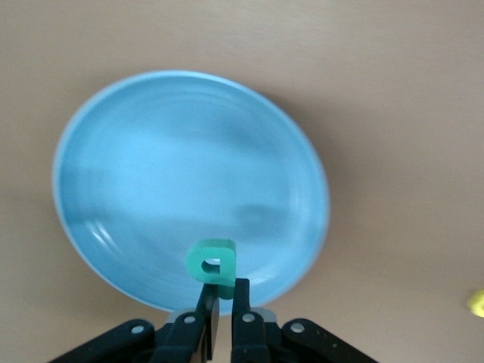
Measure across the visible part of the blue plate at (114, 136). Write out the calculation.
Real span: about 19.5 cm
Edge pixels: (54, 199), (325, 180)
Span in pixels = sqrt((325 - 54)^2 + (199 - 180)^2) = 272 px
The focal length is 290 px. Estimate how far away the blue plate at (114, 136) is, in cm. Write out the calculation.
Depth = focal length * real span / span in pixels = 290 * 19.5 / 272 = 20.8 cm
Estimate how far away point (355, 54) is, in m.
0.193
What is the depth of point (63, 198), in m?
0.215
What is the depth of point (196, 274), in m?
0.145
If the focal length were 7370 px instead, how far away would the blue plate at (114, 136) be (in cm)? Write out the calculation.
Depth = focal length * real span / span in pixels = 7370 * 19.5 / 272 = 528.4 cm
